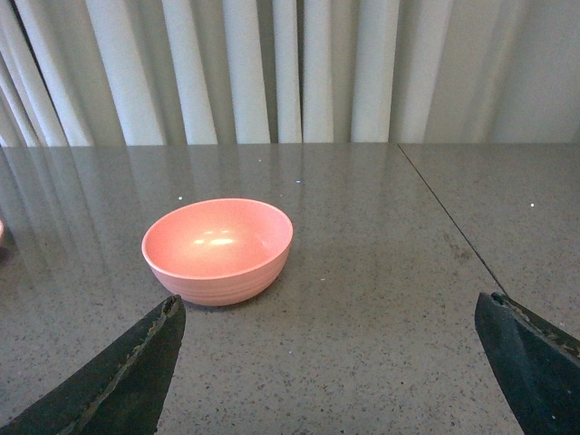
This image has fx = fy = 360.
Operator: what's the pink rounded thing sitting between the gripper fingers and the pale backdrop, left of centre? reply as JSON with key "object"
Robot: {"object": "bowl"}
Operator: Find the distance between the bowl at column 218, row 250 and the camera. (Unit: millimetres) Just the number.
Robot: 394
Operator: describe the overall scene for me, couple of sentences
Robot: A pink bowl sits on a dark grey speckled surface, with pale vertical pleats or slats behind it. Two dark gripper fingers show at the lower left and lower right, and a bit of another pinkish object is cut off at the left edge.
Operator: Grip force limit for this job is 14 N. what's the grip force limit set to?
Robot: The grip force limit is 14 N.
